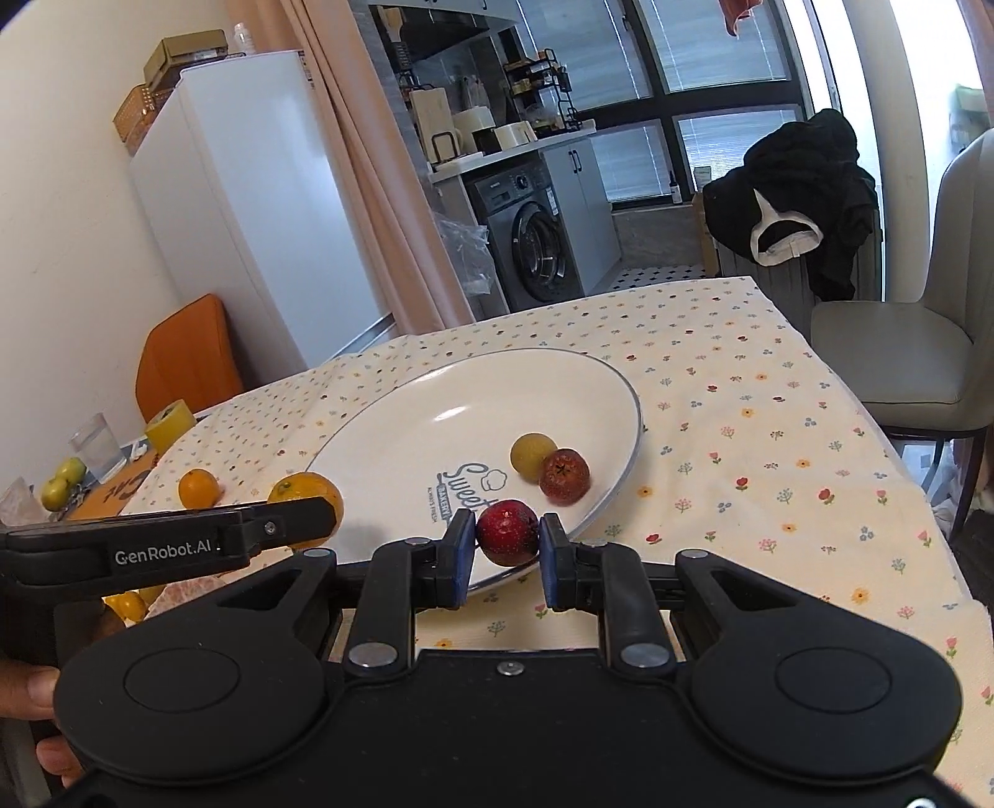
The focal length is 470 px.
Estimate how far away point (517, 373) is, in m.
0.315
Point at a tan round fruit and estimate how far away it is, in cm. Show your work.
Pixel: (533, 447)
Opposite edges: (519, 473), (542, 433)
Span in the image = √((542 − 519)² + (473 − 433)²) = 46 px
Physical span ≈ 2.5 cm
Distance = focal length × physical span / span in the image = 470 × 2.5 / 46 = 25.5 cm
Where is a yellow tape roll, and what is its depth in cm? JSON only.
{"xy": [174, 422], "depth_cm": 51.6}
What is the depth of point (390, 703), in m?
0.047
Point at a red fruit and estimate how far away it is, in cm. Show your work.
Pixel: (564, 481)
Opposite edges: (544, 493), (584, 461)
Span in the image = √((584 − 544)² + (493 − 461)²) = 51 px
Physical span ≈ 2.5 cm
Distance = focal length × physical span / span in the image = 470 × 2.5 / 51 = 23.0 cm
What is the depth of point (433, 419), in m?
0.323
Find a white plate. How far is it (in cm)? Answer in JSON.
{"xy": [426, 452], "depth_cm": 30.6}
